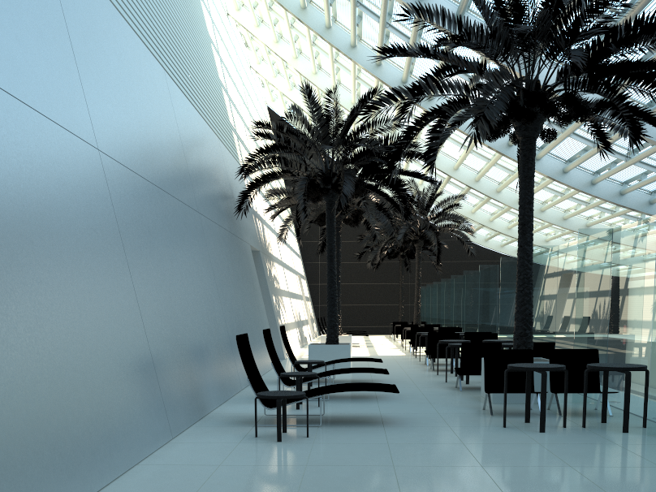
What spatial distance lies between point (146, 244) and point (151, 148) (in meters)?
2.19

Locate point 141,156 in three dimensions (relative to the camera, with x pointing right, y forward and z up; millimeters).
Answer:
(-2510, 9999, 1169)

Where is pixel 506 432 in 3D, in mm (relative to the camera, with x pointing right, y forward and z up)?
(2124, 8170, -2180)

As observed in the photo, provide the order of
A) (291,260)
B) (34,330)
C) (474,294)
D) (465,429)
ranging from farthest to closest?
(291,260) → (474,294) → (465,429) → (34,330)

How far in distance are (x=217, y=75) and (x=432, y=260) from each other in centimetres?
2305

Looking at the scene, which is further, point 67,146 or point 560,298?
point 560,298

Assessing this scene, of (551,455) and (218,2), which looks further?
(218,2)

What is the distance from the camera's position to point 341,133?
17.0 m

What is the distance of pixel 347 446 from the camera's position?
7.35 meters

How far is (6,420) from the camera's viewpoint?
443 centimetres

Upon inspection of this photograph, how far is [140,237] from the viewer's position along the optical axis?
8.83 metres

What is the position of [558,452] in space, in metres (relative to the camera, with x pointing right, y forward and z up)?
(2.36, 6.96, -2.07)

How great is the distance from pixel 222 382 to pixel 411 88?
546cm

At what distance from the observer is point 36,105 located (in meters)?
6.63

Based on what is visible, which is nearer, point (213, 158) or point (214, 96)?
point (213, 158)

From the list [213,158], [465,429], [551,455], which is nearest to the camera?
[551,455]

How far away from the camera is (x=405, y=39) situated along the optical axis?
68.1 feet

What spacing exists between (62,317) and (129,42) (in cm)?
640

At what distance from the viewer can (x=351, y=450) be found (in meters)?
7.13

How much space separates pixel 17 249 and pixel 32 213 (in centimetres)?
55

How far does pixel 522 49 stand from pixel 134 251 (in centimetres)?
669

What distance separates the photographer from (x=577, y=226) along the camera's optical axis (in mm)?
29077

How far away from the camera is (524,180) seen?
38.0ft
